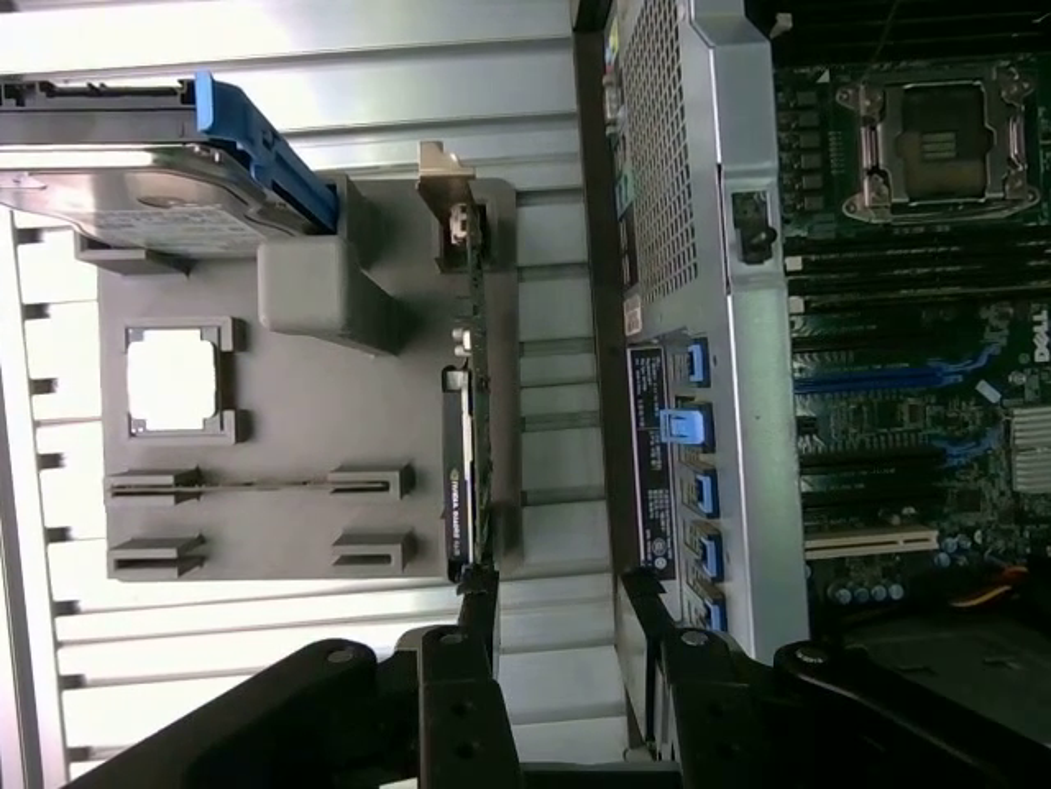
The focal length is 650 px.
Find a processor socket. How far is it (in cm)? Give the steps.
Pixel: (940, 132)
Edges: (859, 149), (1023, 139)
Size in pixels = √((1023 - 859)² + (149 - 139)²) = 164 px
True size ≈ 8.5 cm
Depth = focal length × true size / size in pixels = 650 × 8.5 / 164 = 33.7 cm
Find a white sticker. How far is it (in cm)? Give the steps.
Pixel: (199, 230)
Edges: (97, 230), (258, 230)
Size in pixels = 258 - 97 = 161 px
True size ≈ 6.5 cm
Depth = focal length × true size / size in pixels = 650 × 6.5 / 161 = 26.2 cm
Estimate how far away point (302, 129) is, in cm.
34.1
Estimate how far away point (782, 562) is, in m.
0.179
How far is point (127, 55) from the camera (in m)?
0.341
